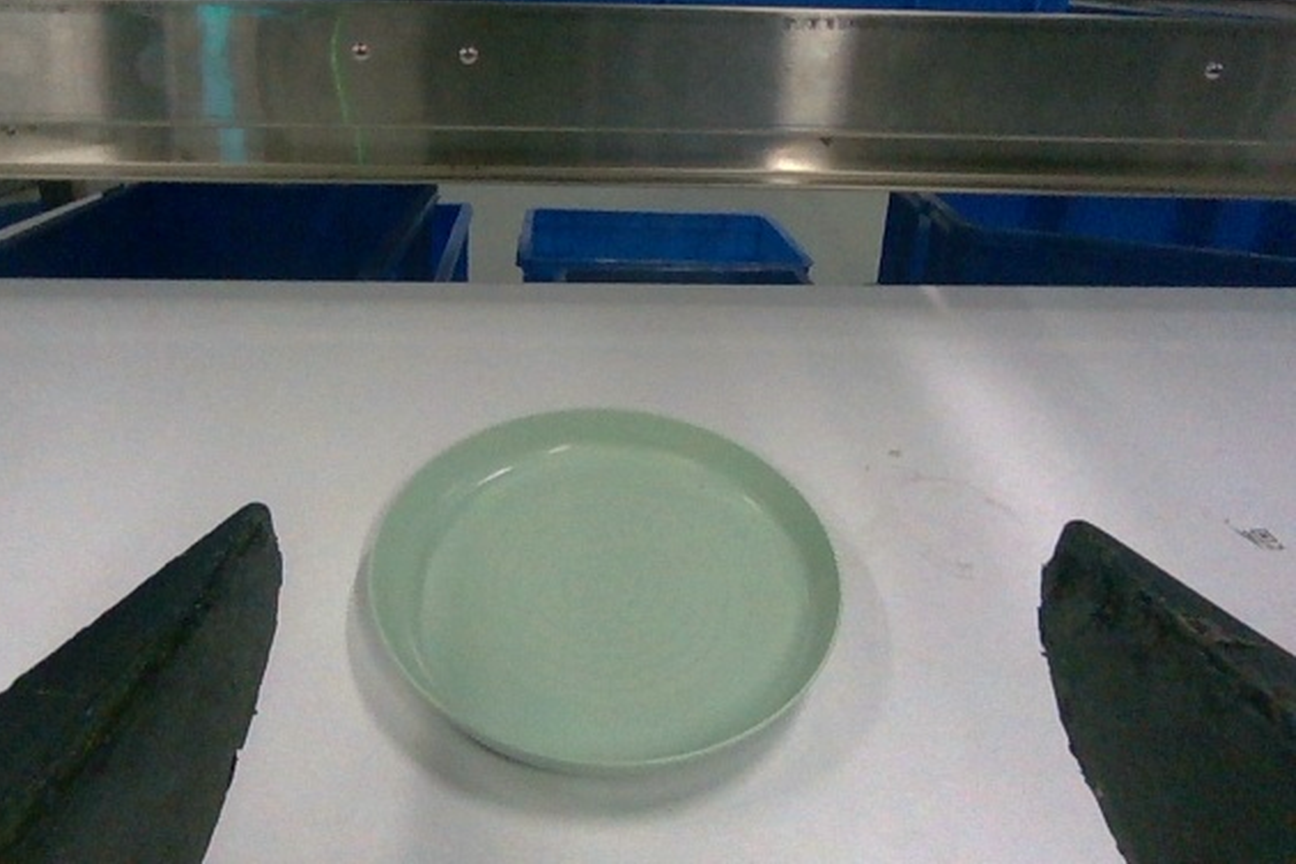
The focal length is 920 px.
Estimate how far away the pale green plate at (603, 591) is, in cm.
35.0
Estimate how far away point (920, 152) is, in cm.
52.1
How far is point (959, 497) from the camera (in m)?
0.428
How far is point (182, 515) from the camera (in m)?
0.406
